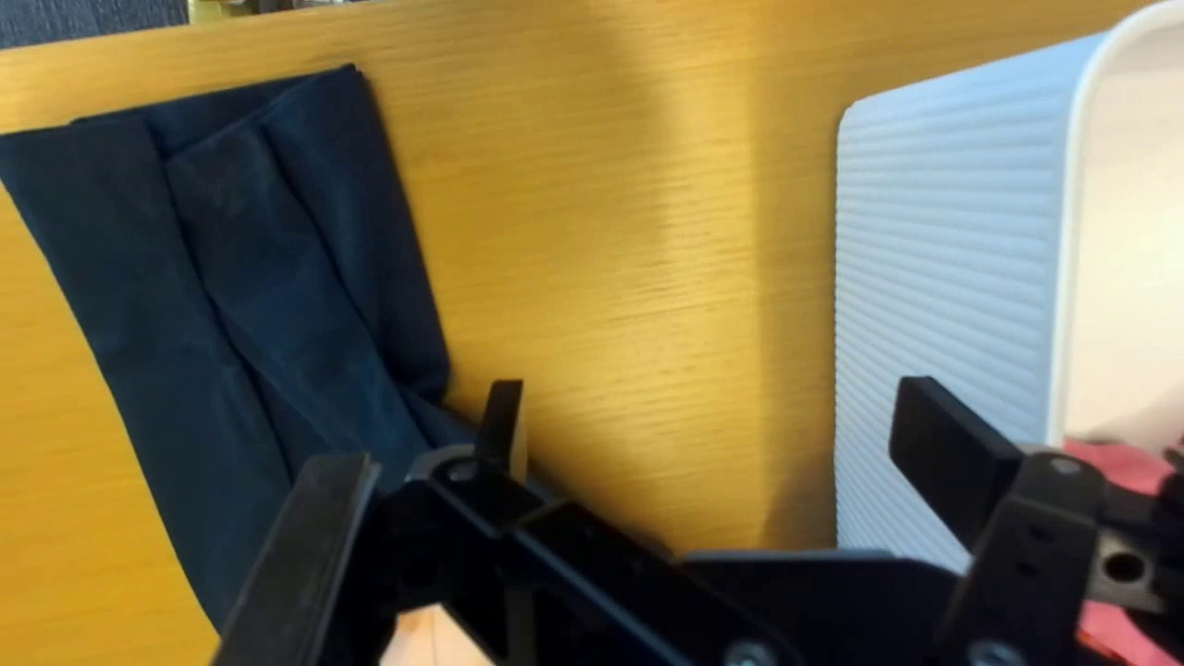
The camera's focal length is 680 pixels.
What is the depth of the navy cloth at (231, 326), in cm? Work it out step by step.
Physical span ≈ 16.3 cm
Edges: (108, 385), (416, 240)
Span in the image = √((416 − 108)² + (385 − 240)²) = 340 px
Distance = focal length × physical span / span in the image = 680 × 16.3 / 340 = 32.6 cm
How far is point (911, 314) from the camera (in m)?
0.27
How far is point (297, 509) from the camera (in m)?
0.10
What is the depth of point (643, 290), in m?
0.34
